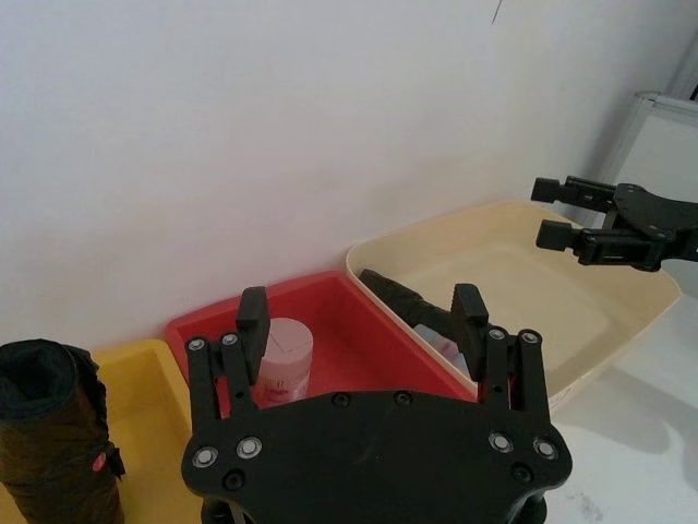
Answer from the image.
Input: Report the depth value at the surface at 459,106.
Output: ~48.1 cm
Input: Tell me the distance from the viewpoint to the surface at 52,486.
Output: ~21.4 cm
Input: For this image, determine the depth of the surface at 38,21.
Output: ~21.2 cm
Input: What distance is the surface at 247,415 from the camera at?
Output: ~11.7 cm
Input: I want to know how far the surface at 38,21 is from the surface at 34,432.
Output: ~19.7 cm
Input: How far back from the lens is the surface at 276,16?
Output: ~29.3 cm
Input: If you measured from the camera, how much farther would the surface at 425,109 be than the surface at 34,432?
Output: ~26.2 cm
